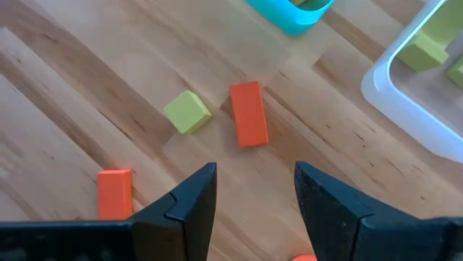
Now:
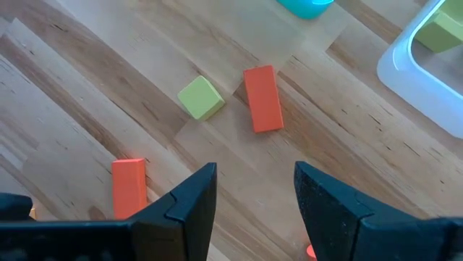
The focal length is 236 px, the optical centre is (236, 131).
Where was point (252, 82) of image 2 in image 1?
[238, 97]
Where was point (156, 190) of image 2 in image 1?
[142, 202]
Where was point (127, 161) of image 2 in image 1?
[113, 172]
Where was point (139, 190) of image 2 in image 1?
[124, 201]
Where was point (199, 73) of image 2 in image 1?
[187, 87]
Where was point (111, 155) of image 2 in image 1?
[98, 166]
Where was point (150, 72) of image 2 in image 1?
[138, 84]
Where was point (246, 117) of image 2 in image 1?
[232, 130]
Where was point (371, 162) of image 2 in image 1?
[354, 177]
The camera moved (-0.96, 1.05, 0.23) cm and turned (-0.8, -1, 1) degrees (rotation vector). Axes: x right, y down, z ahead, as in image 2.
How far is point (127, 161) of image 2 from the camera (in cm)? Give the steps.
In image 1: (113, 172)
Lens distortion: small
Corrected for the turn = (113, 172) rotated by (0.8, 1, -1) degrees = (119, 170)
Parallax in y = 170 - 161 = 9 px, too small to triangulate
Depth ≈ 23.9 cm
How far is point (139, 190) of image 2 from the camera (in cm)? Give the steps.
In image 1: (124, 201)
Lens distortion: small
Corrected for the turn = (124, 201) rotated by (0.8, 1, -1) degrees = (131, 199)
Parallax in y = 199 - 190 = 9 px, too small to triangulate
Depth ≈ 23.9 cm
